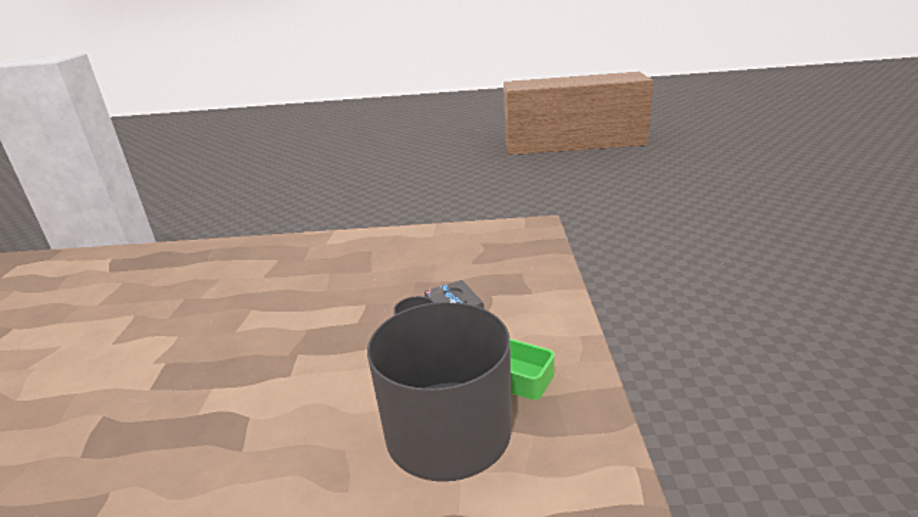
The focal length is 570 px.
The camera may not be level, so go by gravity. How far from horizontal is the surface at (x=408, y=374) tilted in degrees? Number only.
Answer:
89
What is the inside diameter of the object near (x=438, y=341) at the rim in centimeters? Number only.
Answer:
12.2
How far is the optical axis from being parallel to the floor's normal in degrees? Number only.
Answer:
61
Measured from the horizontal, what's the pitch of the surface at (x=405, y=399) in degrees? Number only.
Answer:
89
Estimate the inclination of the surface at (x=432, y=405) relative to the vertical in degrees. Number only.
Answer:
1
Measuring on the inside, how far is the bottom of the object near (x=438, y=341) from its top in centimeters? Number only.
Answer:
9.9
